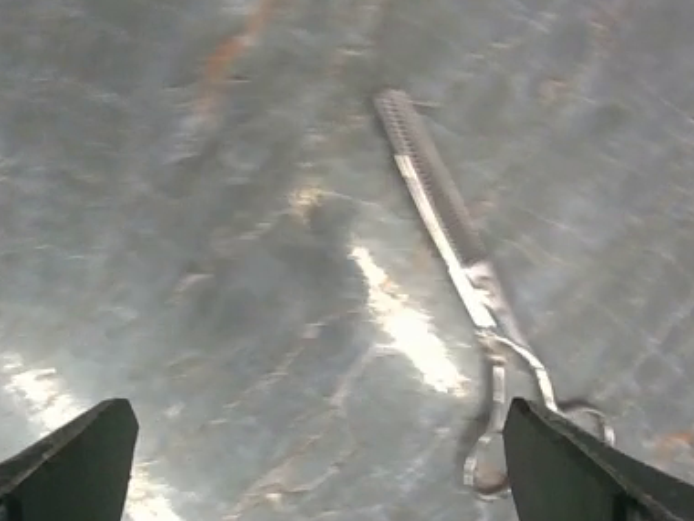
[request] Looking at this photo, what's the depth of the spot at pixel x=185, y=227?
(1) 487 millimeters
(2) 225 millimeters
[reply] (2)
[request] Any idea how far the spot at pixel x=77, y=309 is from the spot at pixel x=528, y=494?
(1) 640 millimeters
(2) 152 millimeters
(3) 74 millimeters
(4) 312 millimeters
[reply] (2)
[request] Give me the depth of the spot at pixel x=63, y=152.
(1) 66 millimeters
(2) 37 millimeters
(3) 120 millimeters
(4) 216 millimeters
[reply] (4)
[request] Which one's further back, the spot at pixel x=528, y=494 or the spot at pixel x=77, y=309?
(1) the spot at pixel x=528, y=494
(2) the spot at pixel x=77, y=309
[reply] (2)
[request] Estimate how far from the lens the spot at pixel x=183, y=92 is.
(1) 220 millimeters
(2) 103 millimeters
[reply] (1)
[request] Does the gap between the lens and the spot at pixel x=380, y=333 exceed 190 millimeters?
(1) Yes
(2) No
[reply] (1)
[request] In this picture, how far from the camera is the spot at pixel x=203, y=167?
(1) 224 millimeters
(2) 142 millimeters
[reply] (1)
